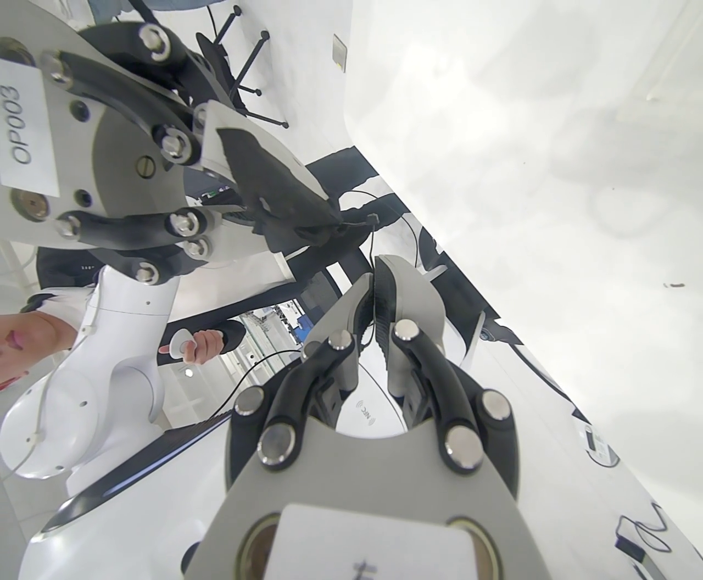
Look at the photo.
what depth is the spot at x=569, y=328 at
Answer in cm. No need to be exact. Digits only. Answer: 31
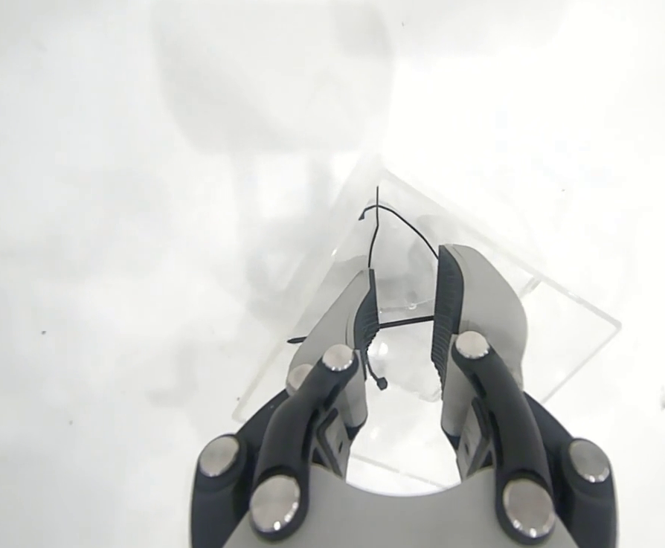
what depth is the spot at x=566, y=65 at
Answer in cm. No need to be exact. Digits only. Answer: 10
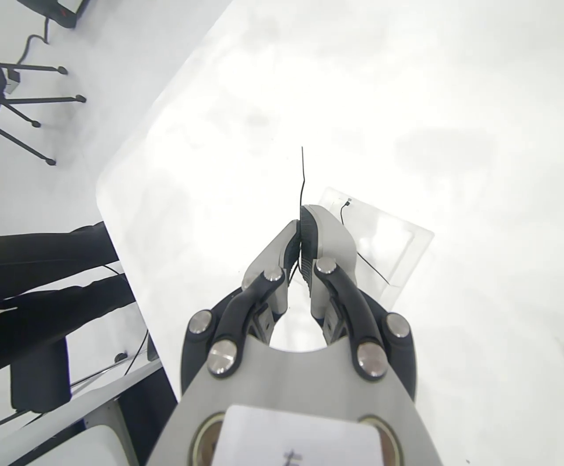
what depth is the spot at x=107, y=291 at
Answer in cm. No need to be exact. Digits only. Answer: 77
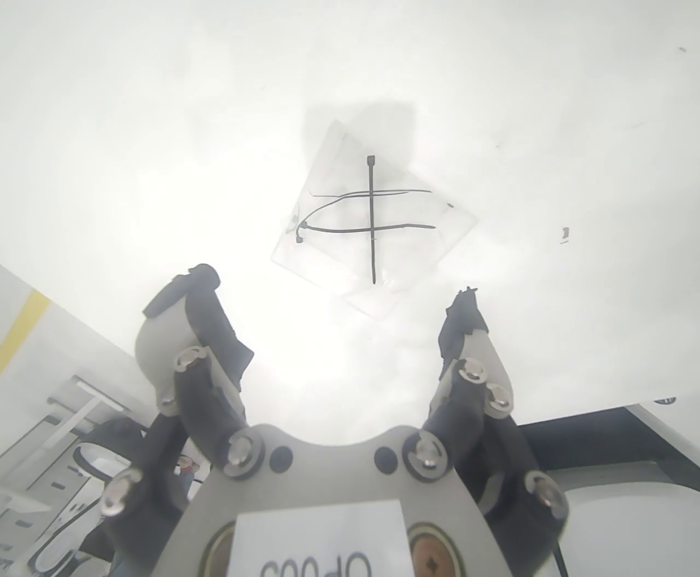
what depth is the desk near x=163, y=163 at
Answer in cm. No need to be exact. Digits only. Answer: 19
